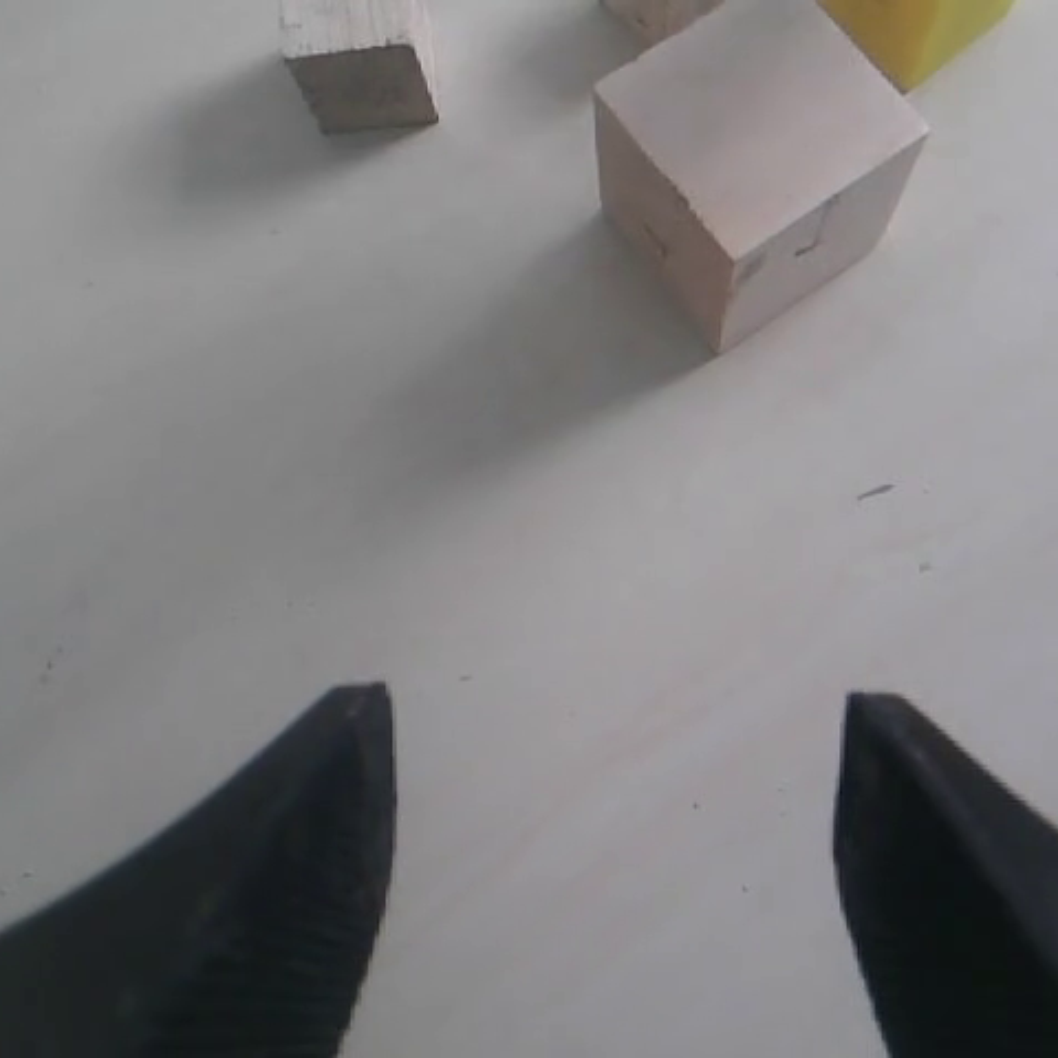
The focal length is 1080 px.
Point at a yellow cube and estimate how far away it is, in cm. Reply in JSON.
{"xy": [911, 38], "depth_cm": 42.0}
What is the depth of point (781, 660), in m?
0.387
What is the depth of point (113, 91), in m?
0.462
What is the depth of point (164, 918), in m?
0.073
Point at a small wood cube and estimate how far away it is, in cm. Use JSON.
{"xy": [759, 148], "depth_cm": 34.9}
